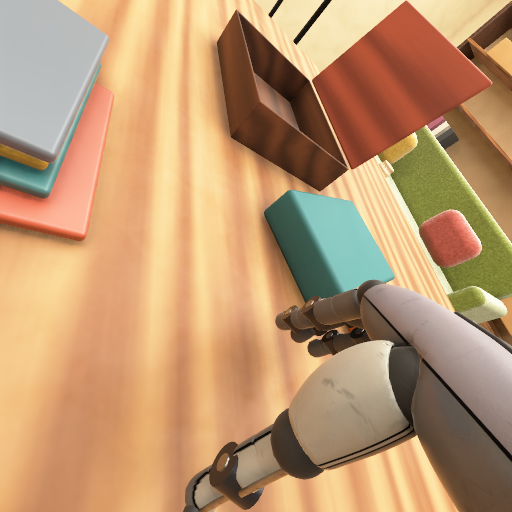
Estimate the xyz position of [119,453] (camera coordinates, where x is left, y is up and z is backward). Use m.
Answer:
(0.056, -0.081, -0.114)

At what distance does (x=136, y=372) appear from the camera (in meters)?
0.13

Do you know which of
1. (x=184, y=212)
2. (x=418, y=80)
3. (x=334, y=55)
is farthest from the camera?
(x=334, y=55)

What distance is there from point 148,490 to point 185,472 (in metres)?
0.02

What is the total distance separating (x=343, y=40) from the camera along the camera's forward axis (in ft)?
16.43

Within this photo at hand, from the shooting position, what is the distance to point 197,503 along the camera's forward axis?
0.10m

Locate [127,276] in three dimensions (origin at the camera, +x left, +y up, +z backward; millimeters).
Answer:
(70, -11, -152)

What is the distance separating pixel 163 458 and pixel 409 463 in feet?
0.74

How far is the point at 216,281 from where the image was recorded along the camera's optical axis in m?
0.19

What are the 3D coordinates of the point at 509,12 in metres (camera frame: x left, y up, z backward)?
(-3.289, 3.159, -3.586)

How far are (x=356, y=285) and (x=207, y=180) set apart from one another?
0.519ft

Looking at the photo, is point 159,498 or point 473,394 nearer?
point 473,394

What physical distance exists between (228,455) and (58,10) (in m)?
0.26

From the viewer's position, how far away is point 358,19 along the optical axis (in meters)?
4.76

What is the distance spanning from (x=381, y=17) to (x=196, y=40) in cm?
627.4

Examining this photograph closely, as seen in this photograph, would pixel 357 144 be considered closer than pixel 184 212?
No

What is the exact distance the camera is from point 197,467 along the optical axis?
0.427 ft

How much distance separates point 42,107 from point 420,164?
324.3 cm

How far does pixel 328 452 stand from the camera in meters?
0.07

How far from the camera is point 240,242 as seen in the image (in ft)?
0.75

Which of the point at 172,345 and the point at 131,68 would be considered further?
the point at 131,68

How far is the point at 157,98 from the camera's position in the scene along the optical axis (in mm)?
248

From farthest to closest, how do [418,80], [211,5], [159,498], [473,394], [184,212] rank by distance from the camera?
1. [211,5]
2. [418,80]
3. [184,212]
4. [159,498]
5. [473,394]
